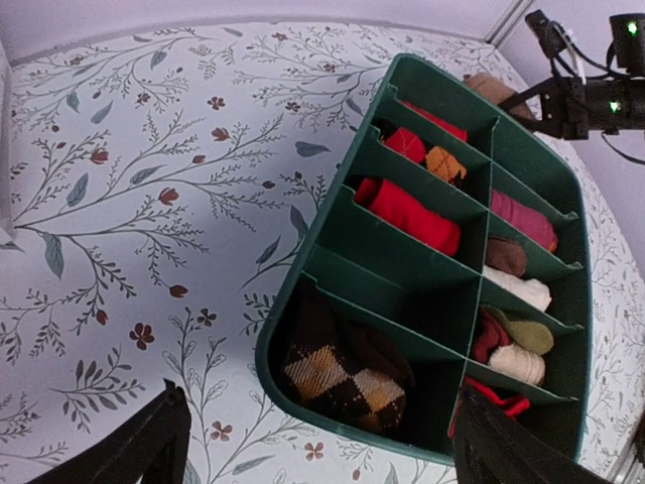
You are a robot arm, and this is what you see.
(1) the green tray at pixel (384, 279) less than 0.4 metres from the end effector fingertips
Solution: yes
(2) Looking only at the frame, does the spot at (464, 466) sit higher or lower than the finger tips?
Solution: lower
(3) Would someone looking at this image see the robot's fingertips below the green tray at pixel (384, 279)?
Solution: yes
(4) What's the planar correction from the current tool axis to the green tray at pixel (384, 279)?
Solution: right by 0.049 metres, then down by 0.055 metres
